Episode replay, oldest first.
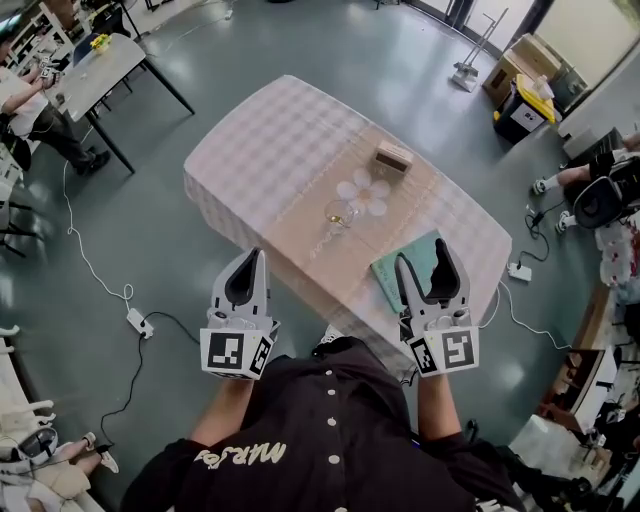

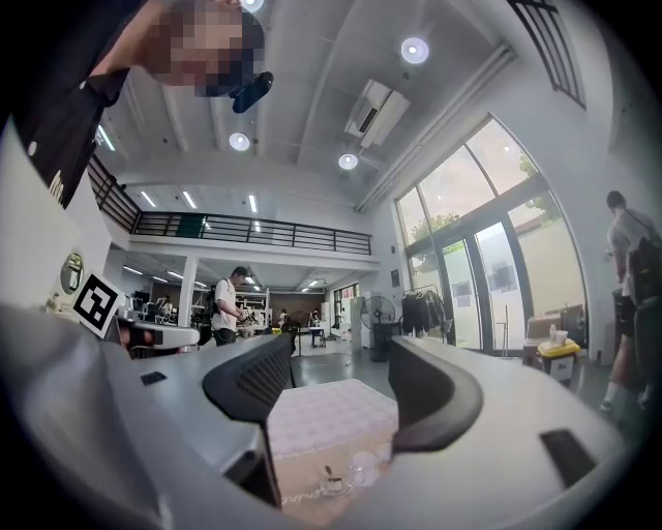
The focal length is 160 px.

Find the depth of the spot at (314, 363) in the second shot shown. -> about 3.37 m
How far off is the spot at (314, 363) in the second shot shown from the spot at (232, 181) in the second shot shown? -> about 6.14 m
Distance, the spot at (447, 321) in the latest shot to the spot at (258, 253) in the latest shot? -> about 4.67 m
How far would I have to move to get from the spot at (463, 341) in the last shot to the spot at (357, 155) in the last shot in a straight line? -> about 5.38 m
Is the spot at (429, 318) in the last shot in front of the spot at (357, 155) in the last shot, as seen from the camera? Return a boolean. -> true
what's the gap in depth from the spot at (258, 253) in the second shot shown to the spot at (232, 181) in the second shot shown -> about 0.63 m
